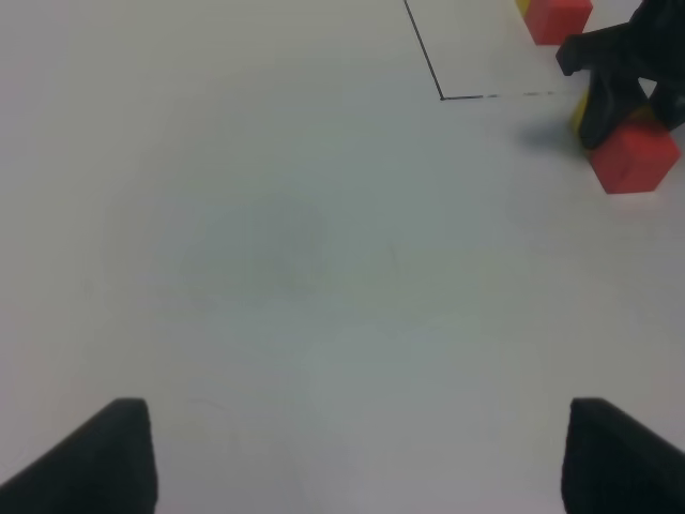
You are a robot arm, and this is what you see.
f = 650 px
lateral move to align with the red cube at (633, 156) (centimetres): 19.8 to the right
the red cube at (633, 156) approach depth from the jaw tips (centimetres): 34.8
